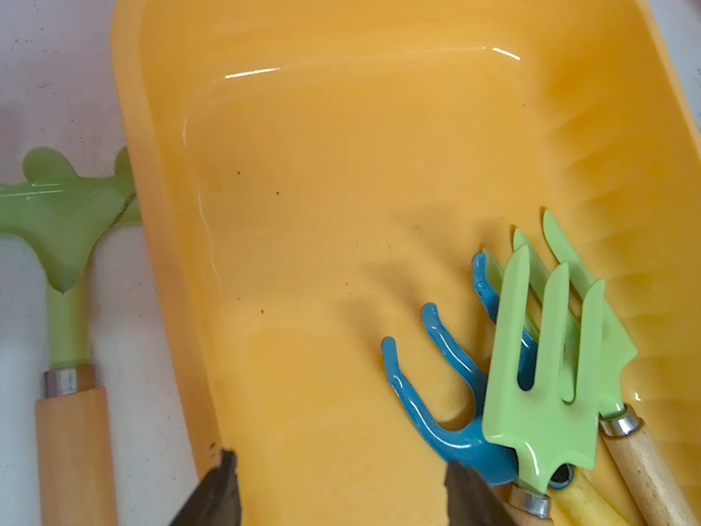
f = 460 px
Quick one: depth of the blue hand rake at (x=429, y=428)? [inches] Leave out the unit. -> 8.4
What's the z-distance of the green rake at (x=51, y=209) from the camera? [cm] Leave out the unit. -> 17.2
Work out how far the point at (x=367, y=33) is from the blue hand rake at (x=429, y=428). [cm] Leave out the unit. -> 18.1
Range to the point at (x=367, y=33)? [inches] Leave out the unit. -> 8.9
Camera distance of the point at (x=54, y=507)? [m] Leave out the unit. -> 0.153
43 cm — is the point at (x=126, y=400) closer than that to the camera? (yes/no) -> yes
